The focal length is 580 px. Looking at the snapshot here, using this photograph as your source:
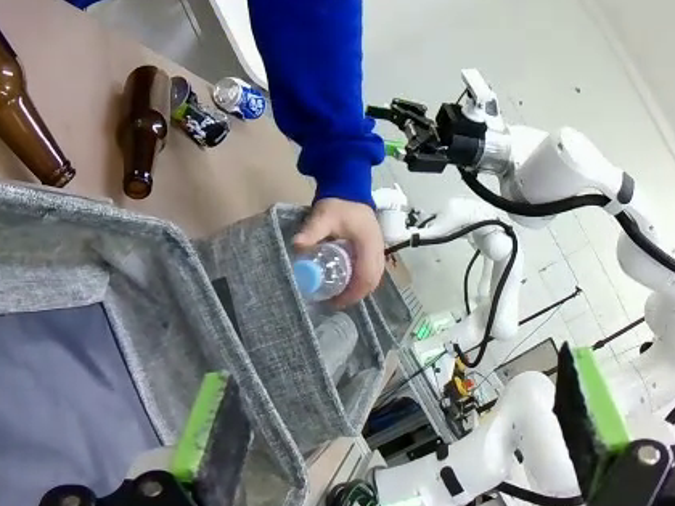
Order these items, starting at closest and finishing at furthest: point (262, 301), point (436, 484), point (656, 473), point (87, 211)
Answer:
1. point (656, 473)
2. point (87, 211)
3. point (262, 301)
4. point (436, 484)

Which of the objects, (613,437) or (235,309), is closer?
(613,437)

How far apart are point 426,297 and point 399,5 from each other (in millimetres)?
1666

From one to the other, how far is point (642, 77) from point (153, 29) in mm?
2699

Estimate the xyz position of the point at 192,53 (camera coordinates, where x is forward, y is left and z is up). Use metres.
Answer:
(1.908, 0.514, 0.687)

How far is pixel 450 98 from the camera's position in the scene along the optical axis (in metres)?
3.397

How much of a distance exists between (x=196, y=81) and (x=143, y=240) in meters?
0.527

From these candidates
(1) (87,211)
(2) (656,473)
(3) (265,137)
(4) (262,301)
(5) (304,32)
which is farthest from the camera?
(3) (265,137)

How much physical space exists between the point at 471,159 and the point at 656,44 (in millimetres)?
2495

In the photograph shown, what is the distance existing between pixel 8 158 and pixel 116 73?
0.272 m

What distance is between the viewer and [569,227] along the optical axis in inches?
132.21

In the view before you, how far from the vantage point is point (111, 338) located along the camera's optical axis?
393mm

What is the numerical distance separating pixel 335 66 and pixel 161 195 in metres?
0.222

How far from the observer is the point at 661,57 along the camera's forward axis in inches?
103.95

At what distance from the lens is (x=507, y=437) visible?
0.953m

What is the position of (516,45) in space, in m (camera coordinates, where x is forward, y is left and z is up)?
(3.263, -1.082, 1.254)

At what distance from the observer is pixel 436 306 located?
133.56 inches

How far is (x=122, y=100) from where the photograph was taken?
0.584 m

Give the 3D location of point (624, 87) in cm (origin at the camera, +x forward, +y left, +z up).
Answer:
(311.6, -172.6, 98.7)

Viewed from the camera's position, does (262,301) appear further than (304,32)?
No

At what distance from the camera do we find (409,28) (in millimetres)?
3117

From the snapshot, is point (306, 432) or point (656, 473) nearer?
point (656, 473)

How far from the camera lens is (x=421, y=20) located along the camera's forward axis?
307.3 cm
